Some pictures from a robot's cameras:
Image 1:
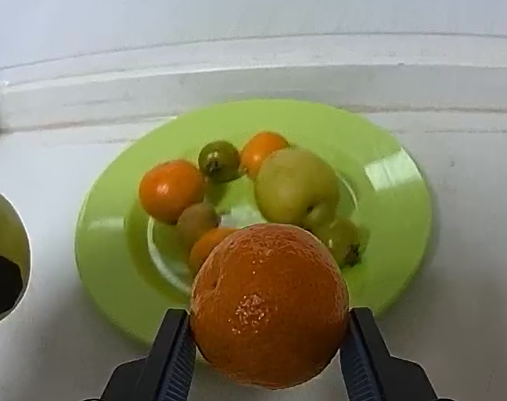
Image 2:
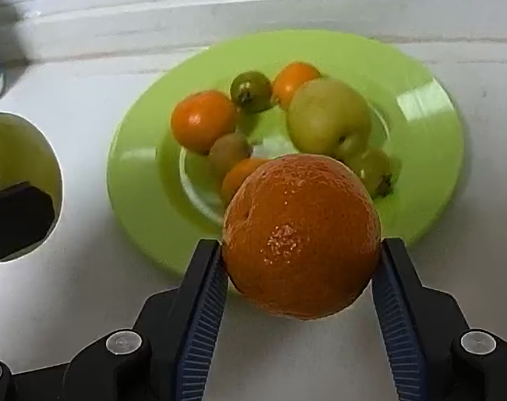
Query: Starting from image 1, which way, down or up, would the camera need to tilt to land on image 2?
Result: down
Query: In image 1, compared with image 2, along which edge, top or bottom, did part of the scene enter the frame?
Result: top
